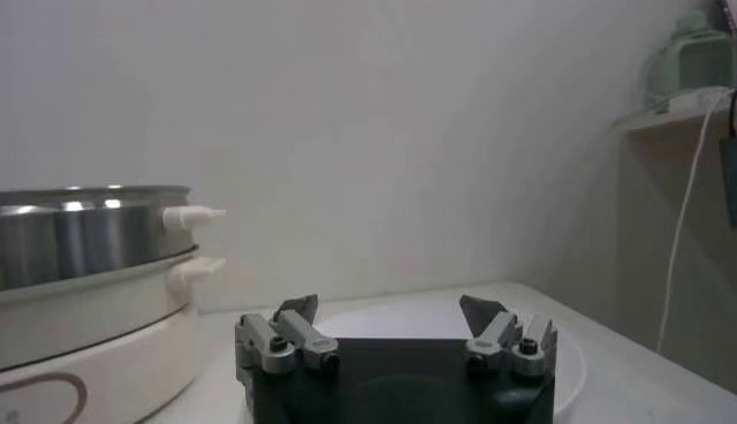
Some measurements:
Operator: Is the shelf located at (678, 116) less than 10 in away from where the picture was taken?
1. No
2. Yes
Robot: 1.
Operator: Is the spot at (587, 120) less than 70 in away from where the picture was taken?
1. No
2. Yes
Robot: 2.
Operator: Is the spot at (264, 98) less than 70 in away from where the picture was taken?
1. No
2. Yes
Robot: 2.
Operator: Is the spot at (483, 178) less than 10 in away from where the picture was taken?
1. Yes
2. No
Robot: 2.
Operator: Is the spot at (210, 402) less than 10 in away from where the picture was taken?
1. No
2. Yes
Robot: 1.
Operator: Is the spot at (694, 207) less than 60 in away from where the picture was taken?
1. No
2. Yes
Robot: 2.
